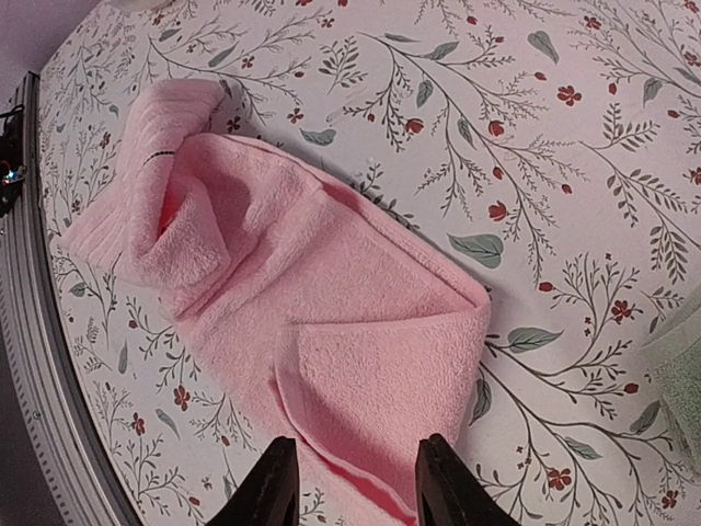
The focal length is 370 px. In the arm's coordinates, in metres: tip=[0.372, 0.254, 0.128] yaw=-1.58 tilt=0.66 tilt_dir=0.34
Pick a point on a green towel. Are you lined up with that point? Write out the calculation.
Green towel: at (673, 350)
Going straight down, the gripper lands at: (407, 389)
Error right in the image ≈ 0.148 m
Error up in the image ≈ 0.009 m
Image right, in the arm's axes = (cos(yaw), sin(yaw)) = (cos(-1.58), sin(-1.58)) = (-0.009, -1.000)
Image up, in the arm's axes = (-sin(yaw), cos(yaw)) = (1.000, -0.009)
Move = error right × image right + error up × image up = 0.148 × (-0.009, -1.000) + 0.009 × (1.000, -0.009) = (0.008, -0.148) m
Goal = tip + move = (0.372, 0.254) + (0.008, -0.148) = (0.380, 0.106) m
Distance to move = √(0.008² + (-0.148)²) = 0.148 m
Lined up (within 0.02 m)? 0.148 ≥ 0.02, so no
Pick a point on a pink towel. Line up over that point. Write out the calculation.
Pink towel: at (342, 331)
Going straight down, the gripper lands at: (407, 389)
Error right in the image ≈ -0.039 m
Error up in the image ≈ 0.033 m
Image right, in the arm's axes = (cos(yaw), sin(yaw)) = (cos(-1.58), sin(-1.58)) = (-0.009, -1.000)
Image up, in the arm's axes = (-sin(yaw), cos(yaw)) = (1.000, -0.009)
Move = error right × image right + error up × image up = -0.039 × (-0.009, -1.000) + 0.033 × (1.000, -0.009) = (0.033, 0.039) m
Goal = tip + move = (0.372, 0.254) + (0.033, 0.039) = (0.405, 0.293) m
Distance to move = √(0.033² + 0.039²) = 0.051 m
Lined up already (within 0.02 m)? 0.051 ≥ 0.02, so no
